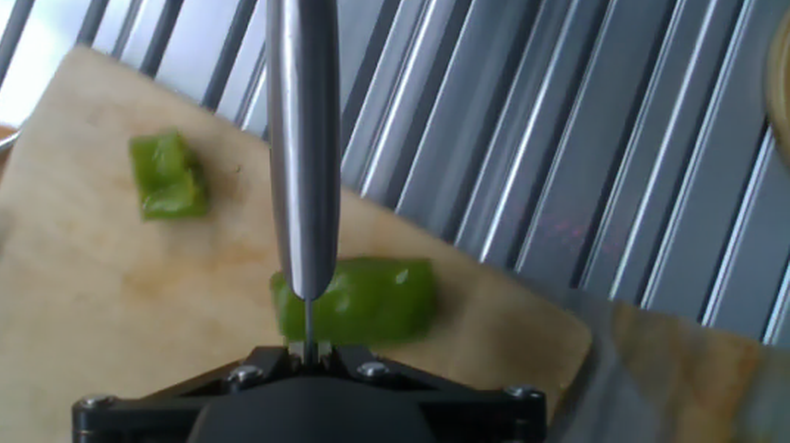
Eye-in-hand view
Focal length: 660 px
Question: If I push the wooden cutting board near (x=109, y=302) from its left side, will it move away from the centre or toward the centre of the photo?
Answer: toward the centre

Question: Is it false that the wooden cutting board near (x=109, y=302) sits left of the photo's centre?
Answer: no

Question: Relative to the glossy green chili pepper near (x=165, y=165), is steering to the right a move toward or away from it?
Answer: away from

